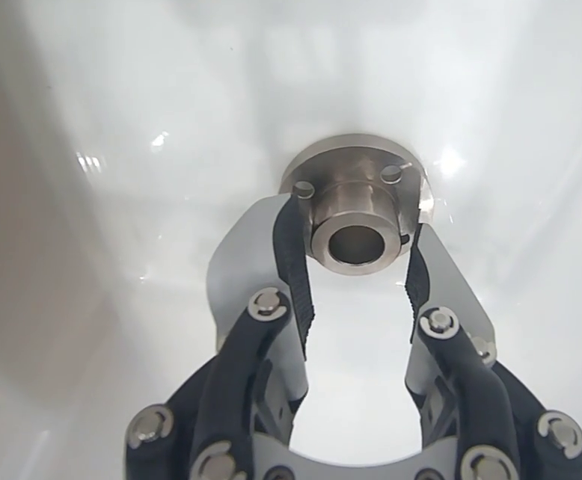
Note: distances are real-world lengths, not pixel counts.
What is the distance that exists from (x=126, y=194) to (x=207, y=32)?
0.069m

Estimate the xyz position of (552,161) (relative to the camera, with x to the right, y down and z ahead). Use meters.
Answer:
(0.091, -0.028, 0.111)

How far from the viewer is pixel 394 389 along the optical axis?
242 millimetres

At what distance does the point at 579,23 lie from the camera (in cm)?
8.2

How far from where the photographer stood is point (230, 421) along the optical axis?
0.069 m

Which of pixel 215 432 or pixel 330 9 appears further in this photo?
pixel 330 9

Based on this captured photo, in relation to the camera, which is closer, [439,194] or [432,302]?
[432,302]

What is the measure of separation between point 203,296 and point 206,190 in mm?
60

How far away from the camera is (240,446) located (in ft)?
0.213

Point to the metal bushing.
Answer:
[352,187]

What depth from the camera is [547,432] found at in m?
0.063

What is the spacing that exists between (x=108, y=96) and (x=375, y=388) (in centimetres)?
22.3

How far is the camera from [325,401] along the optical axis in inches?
10.24

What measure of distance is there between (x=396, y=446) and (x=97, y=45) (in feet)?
1.236

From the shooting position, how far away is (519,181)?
11.7 centimetres

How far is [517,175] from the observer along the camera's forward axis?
4.56 inches

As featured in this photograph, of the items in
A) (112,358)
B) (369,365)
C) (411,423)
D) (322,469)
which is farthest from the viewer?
(411,423)

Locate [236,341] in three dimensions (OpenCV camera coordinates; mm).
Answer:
(-12, 23, 84)
